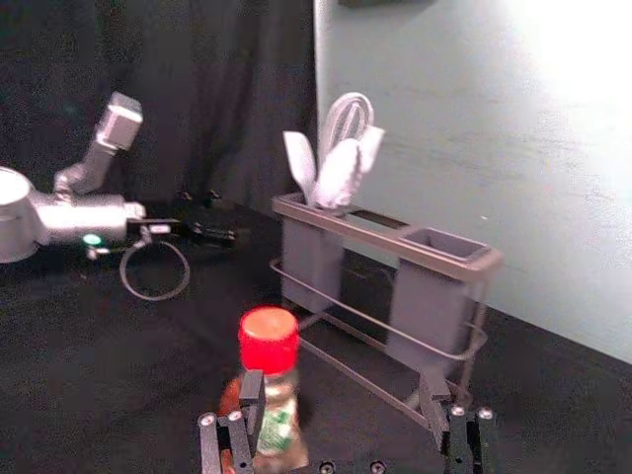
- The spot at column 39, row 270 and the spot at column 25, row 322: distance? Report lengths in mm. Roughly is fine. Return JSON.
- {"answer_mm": 134}
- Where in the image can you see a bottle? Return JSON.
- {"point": [268, 341]}
